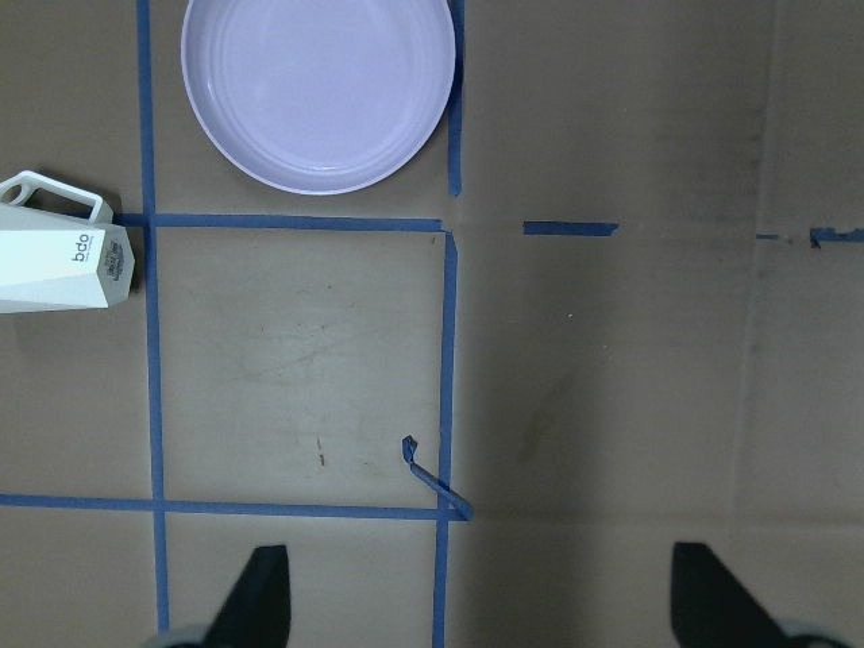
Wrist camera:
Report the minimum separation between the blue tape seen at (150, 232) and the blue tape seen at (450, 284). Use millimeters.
230
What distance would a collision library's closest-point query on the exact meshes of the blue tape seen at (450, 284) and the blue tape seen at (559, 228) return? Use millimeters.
55
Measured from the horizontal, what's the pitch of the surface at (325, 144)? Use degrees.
3
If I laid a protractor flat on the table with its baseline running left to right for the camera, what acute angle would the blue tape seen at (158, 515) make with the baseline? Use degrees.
89
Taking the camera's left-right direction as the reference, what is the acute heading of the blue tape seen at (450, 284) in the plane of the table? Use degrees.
88
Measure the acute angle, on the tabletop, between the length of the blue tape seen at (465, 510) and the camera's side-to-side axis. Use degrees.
50
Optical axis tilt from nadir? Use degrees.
8
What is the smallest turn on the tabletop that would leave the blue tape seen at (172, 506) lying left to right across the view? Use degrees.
1
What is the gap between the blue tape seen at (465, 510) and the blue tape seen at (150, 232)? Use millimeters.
202
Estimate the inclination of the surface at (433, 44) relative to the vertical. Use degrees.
64
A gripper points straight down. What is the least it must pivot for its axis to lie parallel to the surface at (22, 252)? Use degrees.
79
